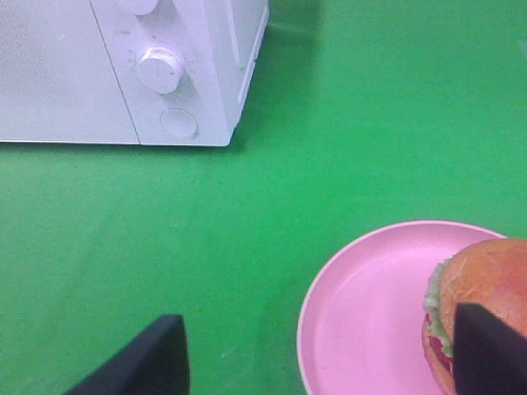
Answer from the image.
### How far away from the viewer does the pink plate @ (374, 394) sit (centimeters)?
37.3

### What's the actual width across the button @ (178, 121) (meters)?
0.034

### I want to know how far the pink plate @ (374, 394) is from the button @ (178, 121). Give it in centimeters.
30.6

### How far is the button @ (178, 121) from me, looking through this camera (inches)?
20.0

